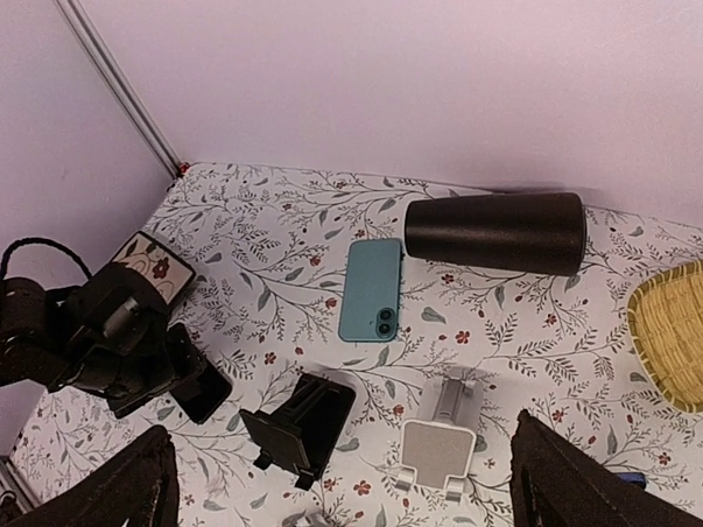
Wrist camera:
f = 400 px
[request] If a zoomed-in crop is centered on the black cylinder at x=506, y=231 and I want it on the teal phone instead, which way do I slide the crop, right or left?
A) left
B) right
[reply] A
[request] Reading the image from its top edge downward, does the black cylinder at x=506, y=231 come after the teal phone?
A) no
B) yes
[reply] A
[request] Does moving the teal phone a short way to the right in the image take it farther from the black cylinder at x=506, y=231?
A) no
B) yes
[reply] A
